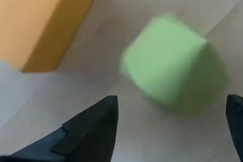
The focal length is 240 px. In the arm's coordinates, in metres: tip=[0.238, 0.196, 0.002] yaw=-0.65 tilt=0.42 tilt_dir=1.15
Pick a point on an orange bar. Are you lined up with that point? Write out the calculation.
Orange bar: at (37, 1)
Where the gripper would land: (176, 104)
Gap right in the image: about -0.061 m
Gap up in the image: about 0.048 m
Image right, in the arm's axes = (cos(yaw), sin(yaw)) = (cos(-0.65), sin(-0.65)) = (0.796, -0.605)
Image up, in the arm's axes = (-sin(yaw), cos(yaw)) = (0.605, 0.796)
Move = gap right * image right + gap up * image up = -0.061 * (0.796, -0.605) + 0.048 * (0.605, 0.796) = (-0.020, 0.075) m
New position = tip + move = (0.238, 0.196) + (-0.020, 0.075) = (0.218, 0.271) m
Length of the move = sqrt((-0.020)^2 + 0.075^2) = 0.078 m
Lined up (within 0.02 m)? 0.078 >= 0.02, so no
